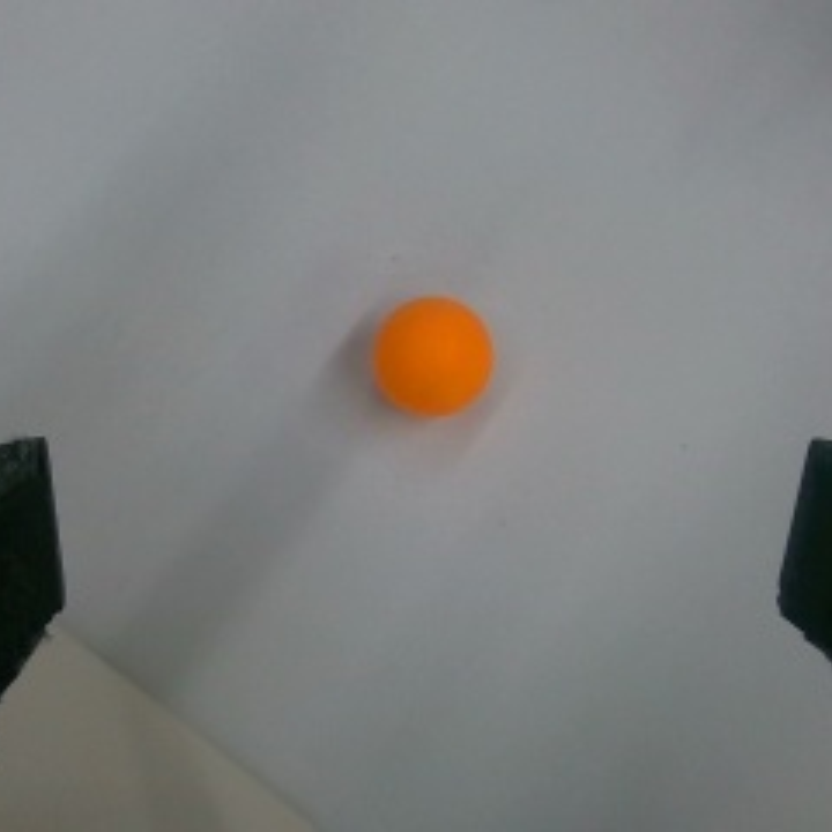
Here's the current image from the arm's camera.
For the ball, is its width over 8.1cm? Answer yes or no.
no
How far off is the ball from whoever took this picture in cm?
24.2
